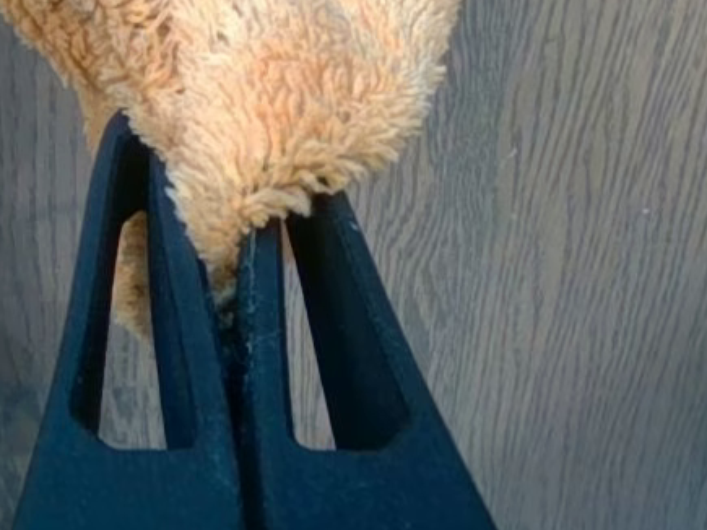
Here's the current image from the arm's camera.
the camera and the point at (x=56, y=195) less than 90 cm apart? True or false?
True
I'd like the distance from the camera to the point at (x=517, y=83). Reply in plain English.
Approximately 47.2 cm.
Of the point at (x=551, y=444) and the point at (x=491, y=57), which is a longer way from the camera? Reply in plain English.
Looks like the point at (x=551, y=444).
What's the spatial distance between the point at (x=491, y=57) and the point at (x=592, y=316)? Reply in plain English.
About 15.0 cm apart.
